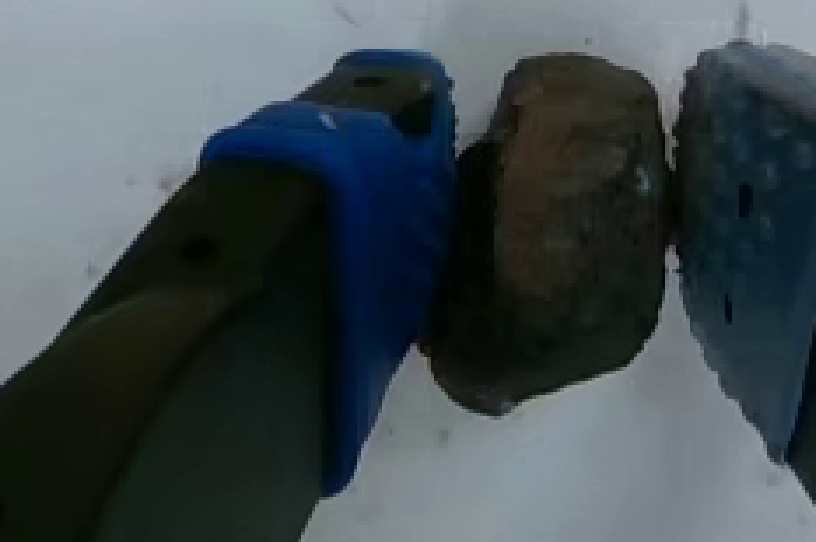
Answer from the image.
What's the biggest dimension of the dark brown rock near x=551, y=295?
=> 3 centimetres
Determine whether the dark brown rock near x=551, y=295 is narrower than 1 centimetre.
=> Nope
